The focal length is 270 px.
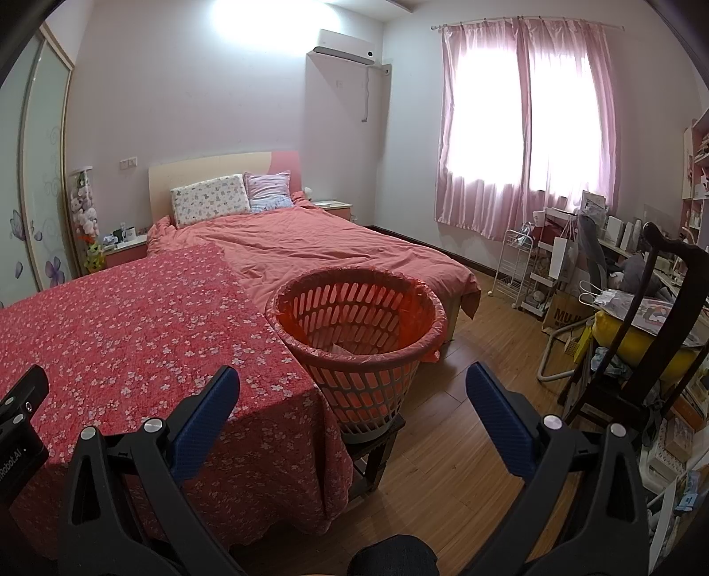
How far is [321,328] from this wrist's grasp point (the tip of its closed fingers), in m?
0.404

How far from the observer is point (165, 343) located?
26.7 centimetres

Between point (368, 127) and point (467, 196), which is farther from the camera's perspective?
point (368, 127)

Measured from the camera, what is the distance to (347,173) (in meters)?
2.873

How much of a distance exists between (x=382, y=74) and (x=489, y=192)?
6.583 feet

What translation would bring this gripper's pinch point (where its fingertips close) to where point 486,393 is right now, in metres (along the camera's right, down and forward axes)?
(0.049, 0.004, -0.039)

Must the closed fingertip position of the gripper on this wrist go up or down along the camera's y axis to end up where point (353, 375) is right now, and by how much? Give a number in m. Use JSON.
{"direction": "down", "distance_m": 0.063}

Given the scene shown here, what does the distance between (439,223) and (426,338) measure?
8.348ft

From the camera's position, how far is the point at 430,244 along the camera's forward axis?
9.201ft

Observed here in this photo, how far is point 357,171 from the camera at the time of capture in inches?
115.82

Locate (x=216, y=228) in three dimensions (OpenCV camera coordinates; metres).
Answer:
(-0.962, -0.413, 1.685)

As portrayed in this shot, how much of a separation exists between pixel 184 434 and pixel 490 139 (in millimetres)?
2541

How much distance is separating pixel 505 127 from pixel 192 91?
2644 millimetres

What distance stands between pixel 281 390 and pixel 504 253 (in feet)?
7.720

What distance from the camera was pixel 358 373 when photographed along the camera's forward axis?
0.980 feet

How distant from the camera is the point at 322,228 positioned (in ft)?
5.608

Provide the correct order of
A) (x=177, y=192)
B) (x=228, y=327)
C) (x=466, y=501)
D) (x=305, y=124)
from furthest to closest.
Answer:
(x=305, y=124)
(x=177, y=192)
(x=466, y=501)
(x=228, y=327)

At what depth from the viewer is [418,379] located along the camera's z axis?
1.165 metres

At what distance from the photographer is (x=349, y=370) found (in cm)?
29.0

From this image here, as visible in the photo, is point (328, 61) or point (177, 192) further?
point (328, 61)

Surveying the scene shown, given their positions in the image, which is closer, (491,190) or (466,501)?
(466,501)

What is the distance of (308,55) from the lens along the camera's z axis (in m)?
1.992

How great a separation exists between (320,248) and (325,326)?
2.888ft

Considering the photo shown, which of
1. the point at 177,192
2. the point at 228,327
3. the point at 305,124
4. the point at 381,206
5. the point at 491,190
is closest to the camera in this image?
the point at 228,327

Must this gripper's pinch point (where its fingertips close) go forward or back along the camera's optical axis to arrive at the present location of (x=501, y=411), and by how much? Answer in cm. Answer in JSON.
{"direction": "back", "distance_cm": 5.1}

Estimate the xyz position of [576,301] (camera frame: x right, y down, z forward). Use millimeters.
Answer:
(1351, 83, 1270)

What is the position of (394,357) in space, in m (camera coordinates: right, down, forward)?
(0.044, 0.078, 0.299)
